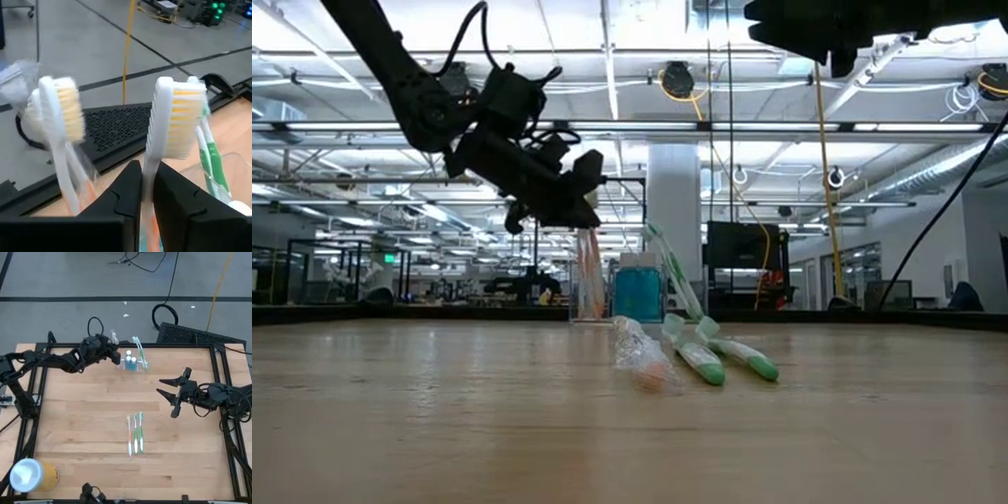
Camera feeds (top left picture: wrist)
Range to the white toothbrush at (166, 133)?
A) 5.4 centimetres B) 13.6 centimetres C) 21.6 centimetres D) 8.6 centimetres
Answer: D
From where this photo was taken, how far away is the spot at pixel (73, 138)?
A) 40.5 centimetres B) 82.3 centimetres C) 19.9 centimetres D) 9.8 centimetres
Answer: D
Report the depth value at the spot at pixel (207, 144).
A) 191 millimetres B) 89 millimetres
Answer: A
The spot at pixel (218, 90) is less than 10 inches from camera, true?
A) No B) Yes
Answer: A
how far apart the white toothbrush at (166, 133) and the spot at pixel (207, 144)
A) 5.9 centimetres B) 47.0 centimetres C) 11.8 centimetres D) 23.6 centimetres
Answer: C
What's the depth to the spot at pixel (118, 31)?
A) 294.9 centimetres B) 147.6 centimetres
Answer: A
